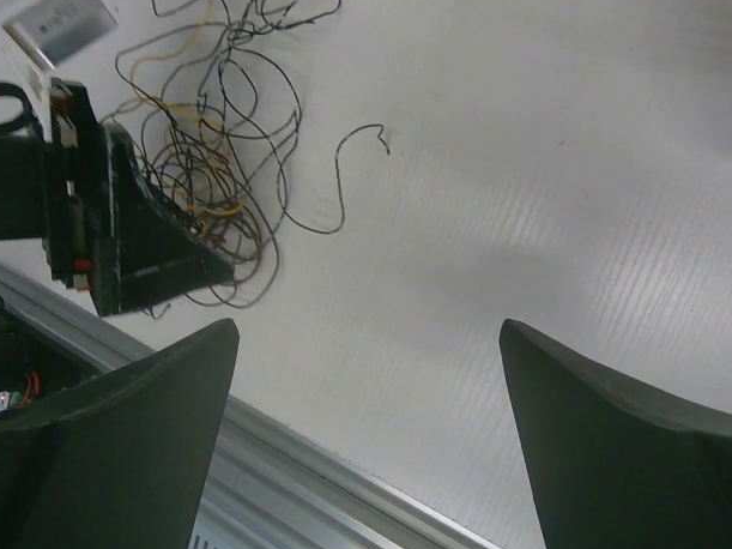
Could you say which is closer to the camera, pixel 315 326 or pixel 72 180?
pixel 72 180

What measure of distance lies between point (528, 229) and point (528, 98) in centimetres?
8.0

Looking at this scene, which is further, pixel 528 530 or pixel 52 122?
pixel 528 530

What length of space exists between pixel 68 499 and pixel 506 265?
0.886 feet

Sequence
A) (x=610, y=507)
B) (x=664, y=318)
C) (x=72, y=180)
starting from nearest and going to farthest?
(x=610, y=507) → (x=72, y=180) → (x=664, y=318)

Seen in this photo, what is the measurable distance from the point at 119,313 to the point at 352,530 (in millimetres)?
239

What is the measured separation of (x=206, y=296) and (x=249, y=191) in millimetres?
97

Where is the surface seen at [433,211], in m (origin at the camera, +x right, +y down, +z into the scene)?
(0.045, -0.043, 0.313)

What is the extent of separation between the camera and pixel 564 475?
0.10 m

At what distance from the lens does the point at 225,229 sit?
375mm

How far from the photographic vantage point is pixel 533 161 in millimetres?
286

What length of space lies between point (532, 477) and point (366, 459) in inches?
9.77

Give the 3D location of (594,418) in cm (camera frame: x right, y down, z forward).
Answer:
(4.3, 2.7, 8.6)

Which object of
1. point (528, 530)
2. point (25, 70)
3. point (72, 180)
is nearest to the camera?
point (25, 70)

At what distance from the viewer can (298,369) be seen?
362mm

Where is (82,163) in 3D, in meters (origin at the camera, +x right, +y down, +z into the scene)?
(-0.147, -0.057, 0.240)

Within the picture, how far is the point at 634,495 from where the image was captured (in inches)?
2.87

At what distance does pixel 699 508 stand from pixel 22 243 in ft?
1.91

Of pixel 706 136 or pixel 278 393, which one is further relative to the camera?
pixel 278 393

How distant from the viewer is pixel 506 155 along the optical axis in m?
0.29

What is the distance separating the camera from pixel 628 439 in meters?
0.07

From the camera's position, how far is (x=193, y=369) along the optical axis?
113 mm

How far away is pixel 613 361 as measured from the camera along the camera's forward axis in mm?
280
